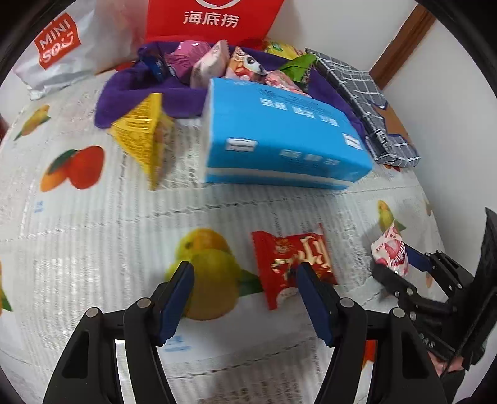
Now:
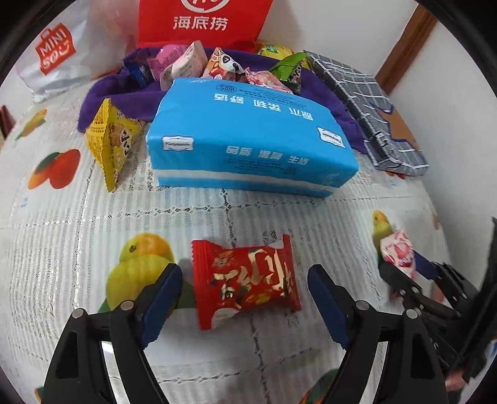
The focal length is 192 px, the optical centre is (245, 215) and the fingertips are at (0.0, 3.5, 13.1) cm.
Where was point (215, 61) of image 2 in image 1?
[238, 61]
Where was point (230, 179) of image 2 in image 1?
[272, 176]
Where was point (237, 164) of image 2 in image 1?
[283, 164]
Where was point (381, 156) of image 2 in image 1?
[380, 151]
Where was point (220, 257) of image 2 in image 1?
[279, 245]
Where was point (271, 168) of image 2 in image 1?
[309, 168]
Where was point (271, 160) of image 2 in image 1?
[312, 161]
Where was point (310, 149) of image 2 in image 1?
[339, 152]
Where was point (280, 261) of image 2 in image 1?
[324, 245]
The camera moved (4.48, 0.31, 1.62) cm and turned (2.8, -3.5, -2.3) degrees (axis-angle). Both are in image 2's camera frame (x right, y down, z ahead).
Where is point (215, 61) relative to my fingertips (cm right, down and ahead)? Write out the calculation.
Match in image 1: (238, 61)
Lens distortion: too large to triangulate
Depth: about 16.5 cm
Right of the camera: about -3.4 cm
Down from the camera: about -17.7 cm
Offset = (right, down, depth) - fingertips = (-3.4, -17.7, 16.5) - (0.0, 3.5, 13.1) = (-3.4, -21.2, 3.4) cm
Is that point where the fingertips would close? no
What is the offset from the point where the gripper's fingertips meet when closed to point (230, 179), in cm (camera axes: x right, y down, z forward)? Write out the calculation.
Match in image 1: (272, 176)
Lens distortion: small
Without the rotation = (272, 176) rotated by (-2.8, 3.5, 2.3) degrees = (285, 187)
Parallax in x = 285 - 230 = 55 px
Pixels from centre = 285 - 245 = 40 px
Depth = (focal length * move right - pixels from centre * move ahead) / parallax = (192 * 4.48 - 40 * 1.62) / 55 = (860.16 - 64.8) / 55 = 795.36 / 55 = 14.5 cm
Right of the camera = (x - centre x) * depth / focal length = (230 - 245) * 14.5 / 192 = -1.1 cm
Down from the camera = (y - centre y) * depth / focal length = (179 - 215) * 14.5 / 192 = -2.7 cm
Offset = (right, down, depth) - fingertips = (-1.1, -2.7, 14.5) - (0.0, 3.5, 13.1) = (-1.1, -6.2, 1.4) cm
Is that point where the fingertips would close? no
